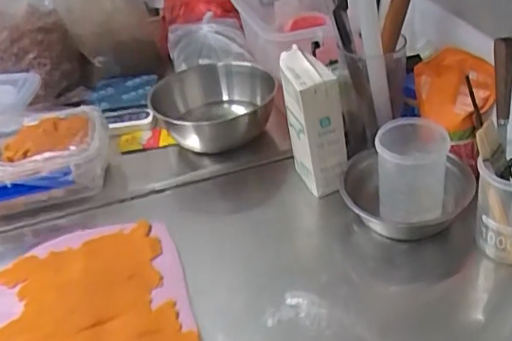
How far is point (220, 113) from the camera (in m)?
0.951
